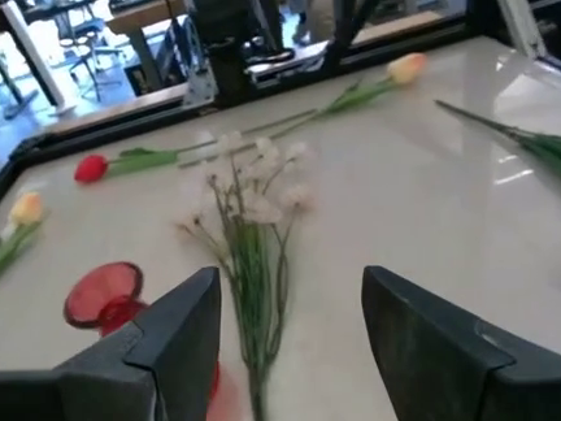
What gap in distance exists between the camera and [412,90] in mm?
535

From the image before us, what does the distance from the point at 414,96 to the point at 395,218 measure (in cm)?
22.7

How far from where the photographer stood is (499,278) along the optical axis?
0.950 feet

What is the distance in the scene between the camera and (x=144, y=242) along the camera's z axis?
1.349 feet

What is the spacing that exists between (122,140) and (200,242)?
328 millimetres

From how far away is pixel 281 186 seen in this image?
41.7 centimetres

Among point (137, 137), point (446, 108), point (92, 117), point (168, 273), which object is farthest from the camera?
point (92, 117)

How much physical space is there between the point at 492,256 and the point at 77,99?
13.177ft

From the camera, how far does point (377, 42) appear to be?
2.148 ft

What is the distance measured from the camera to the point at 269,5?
0.564 meters

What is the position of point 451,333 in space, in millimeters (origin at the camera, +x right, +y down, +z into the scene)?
(28, 20, 71)

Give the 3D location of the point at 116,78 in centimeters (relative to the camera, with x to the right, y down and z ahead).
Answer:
(-150.9, -120.7, 375.7)

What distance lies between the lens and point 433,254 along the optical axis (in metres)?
0.318

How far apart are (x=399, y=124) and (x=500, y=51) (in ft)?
0.692

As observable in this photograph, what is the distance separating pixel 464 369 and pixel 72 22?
4481mm

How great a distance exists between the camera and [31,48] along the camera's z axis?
343.1 cm

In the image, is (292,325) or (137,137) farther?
(137,137)

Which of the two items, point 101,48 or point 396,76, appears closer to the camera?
point 396,76

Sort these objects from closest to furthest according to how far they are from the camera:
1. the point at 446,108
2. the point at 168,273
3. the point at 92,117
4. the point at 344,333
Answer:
the point at 344,333, the point at 168,273, the point at 446,108, the point at 92,117

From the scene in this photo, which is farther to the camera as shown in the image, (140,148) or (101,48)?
(101,48)

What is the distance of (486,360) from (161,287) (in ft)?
1.060

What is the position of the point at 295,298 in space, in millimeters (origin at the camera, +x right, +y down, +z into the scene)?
(10, 65, 313)

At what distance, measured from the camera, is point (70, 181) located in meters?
0.570
